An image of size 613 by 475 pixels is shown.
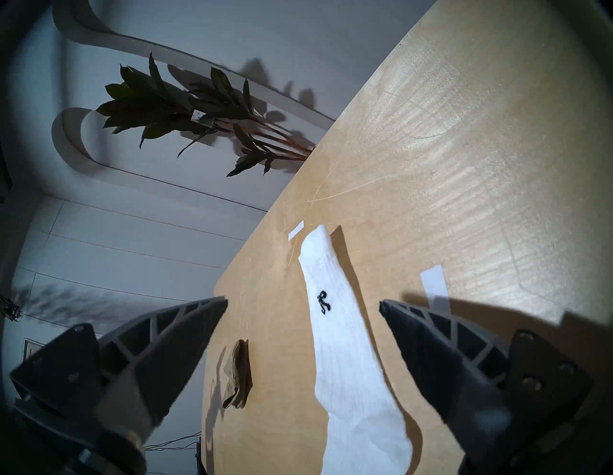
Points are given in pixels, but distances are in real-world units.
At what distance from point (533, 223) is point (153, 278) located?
2601 mm

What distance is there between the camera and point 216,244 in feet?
8.589

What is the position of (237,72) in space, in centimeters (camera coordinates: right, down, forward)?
(-42.6, -106.9, 139.9)

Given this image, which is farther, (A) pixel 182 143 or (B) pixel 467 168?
(A) pixel 182 143

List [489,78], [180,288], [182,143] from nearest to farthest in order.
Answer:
[489,78] < [182,143] < [180,288]

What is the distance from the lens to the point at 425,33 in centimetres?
16.9

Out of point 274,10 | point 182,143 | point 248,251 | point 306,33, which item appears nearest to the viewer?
point 248,251

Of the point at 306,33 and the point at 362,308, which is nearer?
the point at 362,308

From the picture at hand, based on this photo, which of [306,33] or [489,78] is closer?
[489,78]

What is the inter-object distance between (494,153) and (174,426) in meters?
2.567

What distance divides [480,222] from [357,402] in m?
0.141

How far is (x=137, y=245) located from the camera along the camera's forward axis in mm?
2182

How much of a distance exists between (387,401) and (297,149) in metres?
1.700

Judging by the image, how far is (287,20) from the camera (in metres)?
1.143

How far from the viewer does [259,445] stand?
279mm

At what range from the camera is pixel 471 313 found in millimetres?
109

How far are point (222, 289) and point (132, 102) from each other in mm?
1135

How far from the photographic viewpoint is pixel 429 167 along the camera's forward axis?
151 mm

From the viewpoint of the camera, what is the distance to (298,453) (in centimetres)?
20.3

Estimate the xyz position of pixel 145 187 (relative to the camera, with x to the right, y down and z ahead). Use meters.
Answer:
(-1.493, -0.467, 2.073)

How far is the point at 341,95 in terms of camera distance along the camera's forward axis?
1570mm

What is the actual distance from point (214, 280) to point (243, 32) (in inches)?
85.12

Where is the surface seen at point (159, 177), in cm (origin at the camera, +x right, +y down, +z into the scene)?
(-139.6, -57.6, 213.4)
